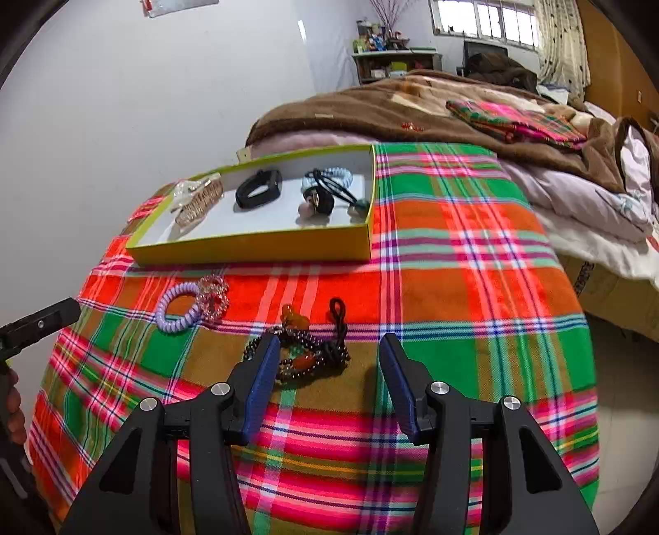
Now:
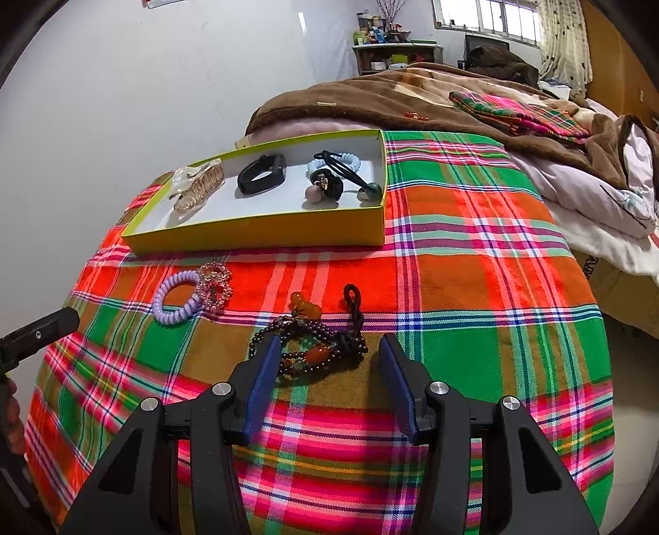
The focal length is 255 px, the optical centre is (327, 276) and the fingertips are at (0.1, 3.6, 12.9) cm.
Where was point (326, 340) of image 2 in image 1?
[312, 349]
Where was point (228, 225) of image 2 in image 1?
[226, 240]
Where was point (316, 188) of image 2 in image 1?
[308, 204]
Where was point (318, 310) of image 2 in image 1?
[306, 321]
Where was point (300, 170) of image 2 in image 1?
[295, 184]
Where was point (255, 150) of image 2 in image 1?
[253, 164]
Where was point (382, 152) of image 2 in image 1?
[372, 167]
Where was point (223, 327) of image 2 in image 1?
[221, 336]
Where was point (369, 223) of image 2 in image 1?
[357, 239]
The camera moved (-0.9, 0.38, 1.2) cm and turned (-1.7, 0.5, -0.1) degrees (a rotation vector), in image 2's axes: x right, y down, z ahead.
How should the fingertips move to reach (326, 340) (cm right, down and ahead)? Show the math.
Same point in image 1: (312, 349)
Lens distortion: small
Without the rotation = (312, 349) rotated by (1.7, -0.5, 0.1) degrees = (310, 341)
Disparity in x = 310 - 326 = -16 px
Pixels from centre = 310 - 327 = -17 px
Depth = (focal length * move right - pixels from centre * move ahead) / disparity = (255 * (-0.9) - (-17) * 1.2) / (-16) = (-229.5 - (-20.4)) / (-16) = -209.1 / (-16) = 13.1 cm
Right of the camera = (x - centre x) * depth / focal length = (326 - 327) * 13.1 / 255 = -0.1 cm
Down from the camera = (y - centre y) * depth / focal length = (340 - 276) * 13.1 / 255 = 3.3 cm
Offset = (right, down, depth) - fingertips = (-0.1, 3.3, 13.1) - (0.1, 3.6, 12.9) = (-0.2, -0.3, 0.2) cm
Between the fingers? yes
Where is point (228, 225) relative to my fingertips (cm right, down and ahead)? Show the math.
Same point in image 1: (226, 240)
Lens distortion: small
Without the rotation = (226, 240) rotated by (1.7, -0.5, 0.1) degrees = (223, 232)
Disparity in y = 232 - 225 = 7 px, too small to triangulate
Estimated depth ~ 17.5 cm
Right of the camera ~ -7.3 cm
Down from the camera ~ -3.8 cm
Offset = (right, down, depth) - fingertips = (-7.3, -3.8, 17.5) - (0.1, 3.6, 12.9) = (-7.4, -7.4, 4.6) cm
Between the fingers? no
